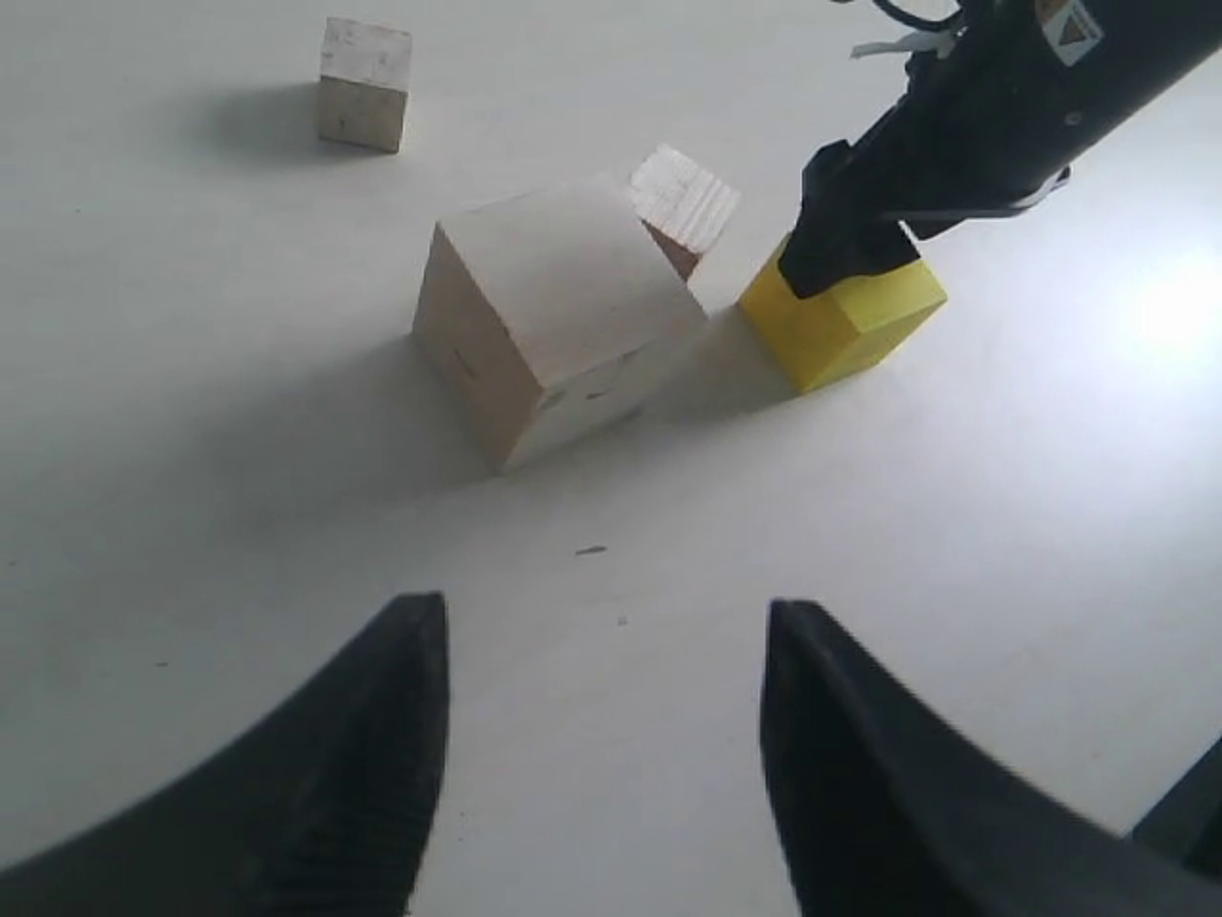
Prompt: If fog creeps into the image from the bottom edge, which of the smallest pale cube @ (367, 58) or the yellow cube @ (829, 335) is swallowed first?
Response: The yellow cube

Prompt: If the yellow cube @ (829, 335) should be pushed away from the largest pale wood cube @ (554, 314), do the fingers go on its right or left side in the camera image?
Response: Left

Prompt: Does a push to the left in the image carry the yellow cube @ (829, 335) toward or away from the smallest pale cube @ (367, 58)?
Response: Toward

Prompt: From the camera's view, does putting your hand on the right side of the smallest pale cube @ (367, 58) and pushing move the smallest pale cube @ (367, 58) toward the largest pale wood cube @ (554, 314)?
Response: No

